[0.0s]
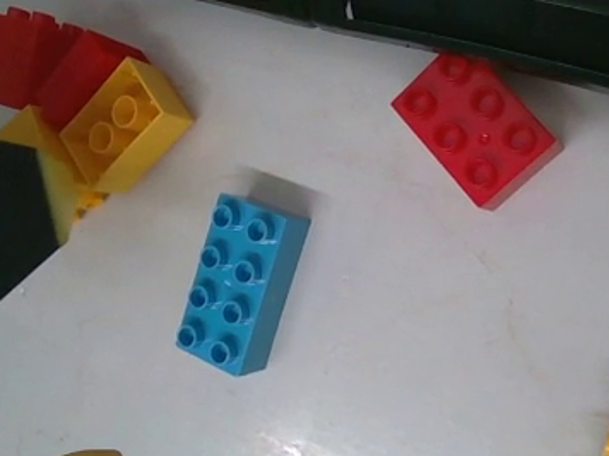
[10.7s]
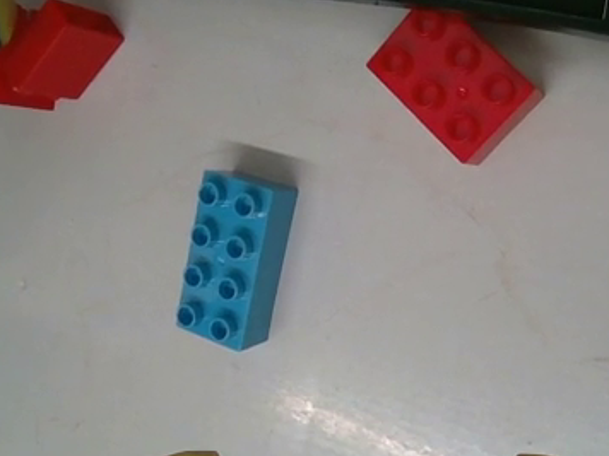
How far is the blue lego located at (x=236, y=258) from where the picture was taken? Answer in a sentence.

It's about 24.5cm away.

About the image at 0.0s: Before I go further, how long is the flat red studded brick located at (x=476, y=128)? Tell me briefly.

Around 4.9cm long.

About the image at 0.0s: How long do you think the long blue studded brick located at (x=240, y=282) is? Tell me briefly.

Maybe 6.4cm.

